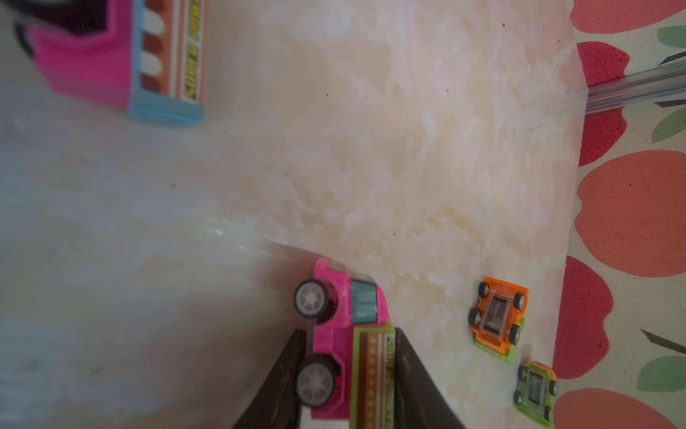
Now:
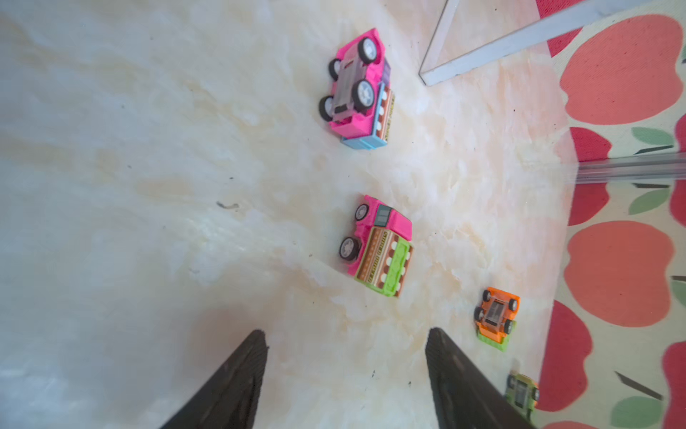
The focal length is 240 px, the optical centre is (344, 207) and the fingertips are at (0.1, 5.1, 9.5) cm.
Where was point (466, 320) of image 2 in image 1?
[458, 331]
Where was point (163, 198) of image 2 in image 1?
out of view
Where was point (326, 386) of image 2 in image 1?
out of view
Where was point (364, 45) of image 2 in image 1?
out of view
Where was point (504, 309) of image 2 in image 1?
[508, 308]
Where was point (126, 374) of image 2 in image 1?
out of view
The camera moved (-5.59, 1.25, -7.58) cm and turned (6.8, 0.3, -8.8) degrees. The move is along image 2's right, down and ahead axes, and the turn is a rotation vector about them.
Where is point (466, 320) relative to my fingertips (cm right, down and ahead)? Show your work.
Match in image 1: (458, 331)
Lens distortion: small
With the camera's turn undone = (458, 331) rotated by (-6.8, -0.3, 8.8) degrees = (441, 387)
Parallax in y = 387 − 320 = 67 px
Pixels from centre = 387 − 207 = 180 px
Depth = (focal length × move down − pixels from centre × move ahead) ÷ parallax = (240 × 1.25 − 180 × (-7.58)) ÷ 67 = (300 − (-1364.4)) ÷ 67 = 1664.4 ÷ 67 = 24.8 cm
Right of the camera ≈ 12.7 cm
Down from the camera ≈ 11.0 cm
Offset = (right, down, depth) − fingertips = (12.7, 11.0, 24.8) − (0.1, 5.1, 9.5) = (12.6, 5.9, 15.3) cm
Is that point where the fingertips would close? no
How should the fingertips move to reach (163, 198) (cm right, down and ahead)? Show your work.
Match in image 1: out of view, so can't triangulate
Depth ≈ 9.7 cm
Right of the camera = (x − centre x) × depth ÷ focal length = (163 − 344) × 9.7 ÷ 240 = -7.3 cm
Down from the camera = (y − centre y) × depth ÷ focal length = (198 − 207) × 9.7 ÷ 240 = -0.4 cm
Offset = (right, down, depth) − fingertips = (-7.3, -0.4, 9.7) − (0.1, 5.1, 9.5) = (-7.4, -5.5, 0.2) cm
Is that point where the fingertips would close? no
